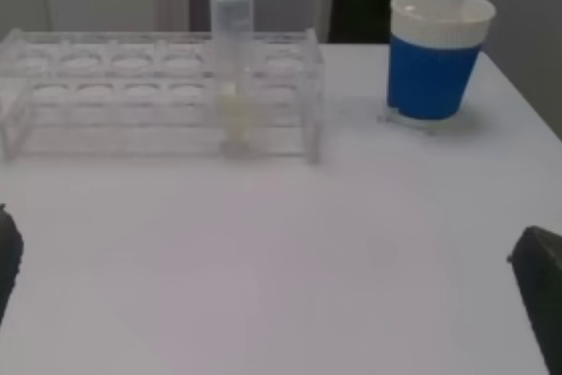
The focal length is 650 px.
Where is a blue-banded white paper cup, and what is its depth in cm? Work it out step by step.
Location: (441, 16)
Opposite edges: (390, 32), (472, 62)
Apparent size = √((472 − 390)² + (62 − 32)²) = 87 px
True size ≈ 6.7 cm
Depth = focal length × true size ÷ apparent size = 650 × 6.7 ÷ 87 = 50.1 cm
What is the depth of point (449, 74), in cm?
49.9
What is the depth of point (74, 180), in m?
0.467
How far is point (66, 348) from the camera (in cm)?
34.1
